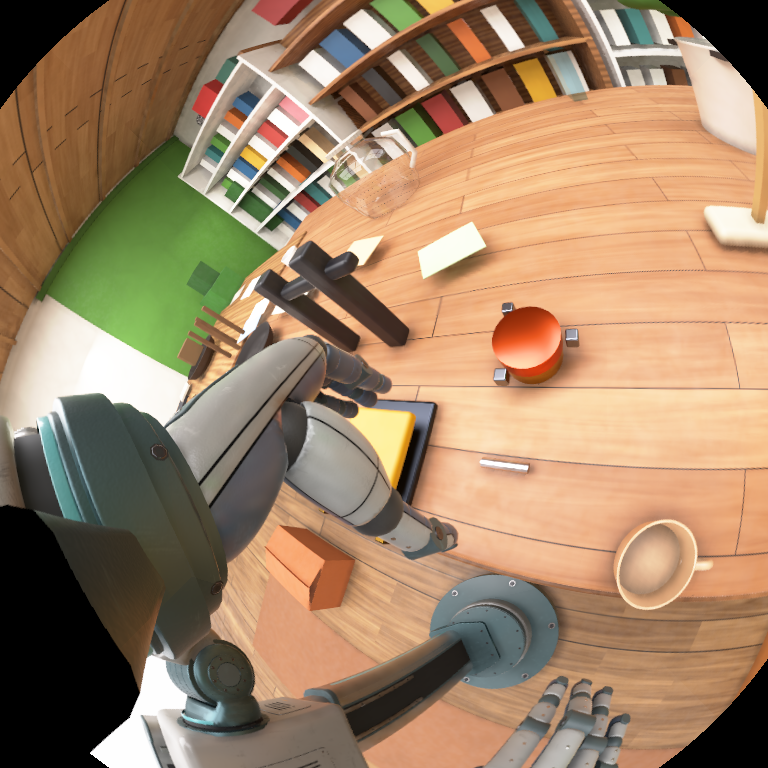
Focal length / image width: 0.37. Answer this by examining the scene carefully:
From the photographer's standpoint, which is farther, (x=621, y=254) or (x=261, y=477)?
(x=621, y=254)

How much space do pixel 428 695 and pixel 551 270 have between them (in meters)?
1.100

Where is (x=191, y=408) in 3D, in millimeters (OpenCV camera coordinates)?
(-53, 7, 65)

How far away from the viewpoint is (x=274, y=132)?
171.1 cm

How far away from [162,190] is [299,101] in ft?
7.427

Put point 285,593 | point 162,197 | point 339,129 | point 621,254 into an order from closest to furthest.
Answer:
point 621,254
point 285,593
point 339,129
point 162,197

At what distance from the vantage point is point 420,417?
488 millimetres

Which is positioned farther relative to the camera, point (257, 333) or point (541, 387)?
point (257, 333)

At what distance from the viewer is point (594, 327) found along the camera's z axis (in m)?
0.359

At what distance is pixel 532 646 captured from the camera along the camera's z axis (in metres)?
0.618

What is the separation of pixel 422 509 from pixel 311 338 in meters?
0.385

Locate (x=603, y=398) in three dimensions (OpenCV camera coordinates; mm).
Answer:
(307, 20, 316)

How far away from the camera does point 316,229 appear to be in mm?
1609

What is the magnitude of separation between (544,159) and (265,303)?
137.9cm

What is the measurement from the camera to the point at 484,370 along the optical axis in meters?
0.466

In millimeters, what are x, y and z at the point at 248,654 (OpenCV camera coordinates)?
(-1137, 2269, 1414)

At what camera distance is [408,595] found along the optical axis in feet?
3.489

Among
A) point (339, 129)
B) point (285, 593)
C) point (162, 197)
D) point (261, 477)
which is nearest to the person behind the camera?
point (261, 477)

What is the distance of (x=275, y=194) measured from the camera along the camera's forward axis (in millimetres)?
2494

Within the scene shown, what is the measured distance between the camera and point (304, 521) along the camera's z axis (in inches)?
66.47

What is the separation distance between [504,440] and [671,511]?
0.273 metres

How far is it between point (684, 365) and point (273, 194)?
3.600 meters

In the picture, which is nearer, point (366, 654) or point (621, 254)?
point (621, 254)
